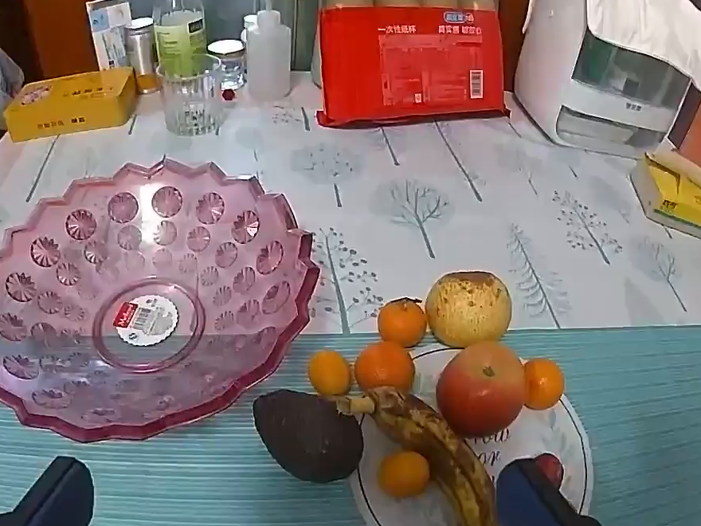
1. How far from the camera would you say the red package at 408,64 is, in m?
0.548
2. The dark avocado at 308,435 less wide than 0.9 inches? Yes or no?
No.
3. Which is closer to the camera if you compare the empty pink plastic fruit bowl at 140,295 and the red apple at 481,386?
red apple
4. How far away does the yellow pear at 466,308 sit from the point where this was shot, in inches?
14.3
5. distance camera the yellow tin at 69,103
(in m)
0.571
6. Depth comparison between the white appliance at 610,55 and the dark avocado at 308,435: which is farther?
white appliance
